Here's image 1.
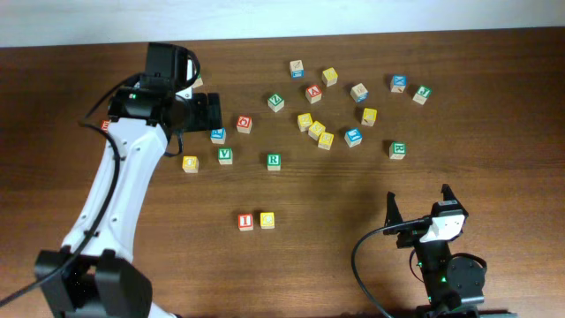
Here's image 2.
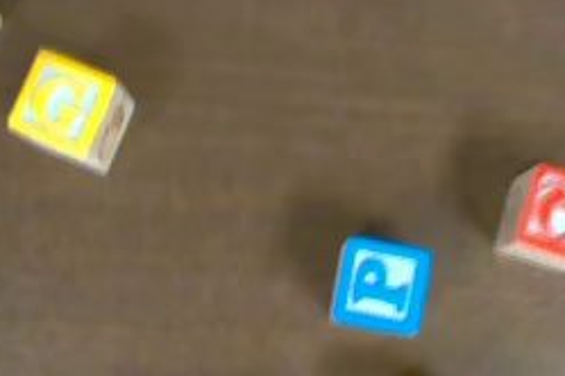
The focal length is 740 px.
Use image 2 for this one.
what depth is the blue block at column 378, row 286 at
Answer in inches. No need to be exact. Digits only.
10

